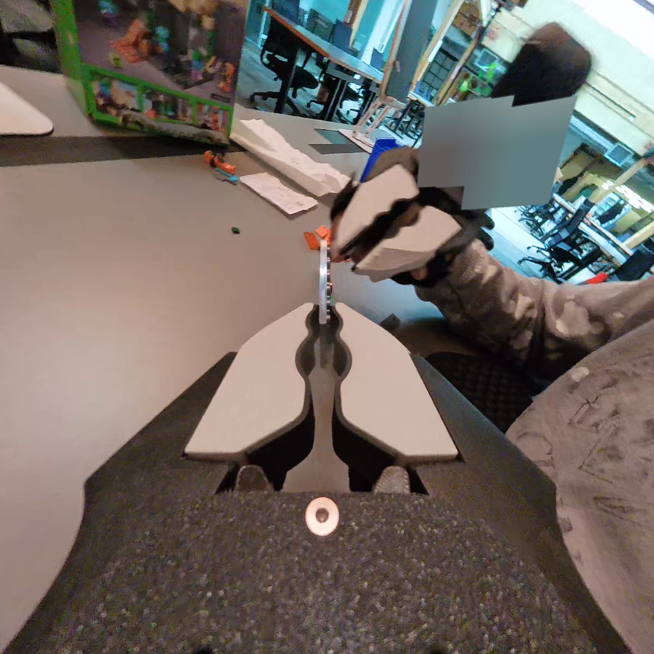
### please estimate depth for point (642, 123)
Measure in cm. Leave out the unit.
417.7

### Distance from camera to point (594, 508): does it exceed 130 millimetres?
yes

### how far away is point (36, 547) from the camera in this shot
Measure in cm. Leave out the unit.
12.6

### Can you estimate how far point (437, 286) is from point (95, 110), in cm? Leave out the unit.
46.8

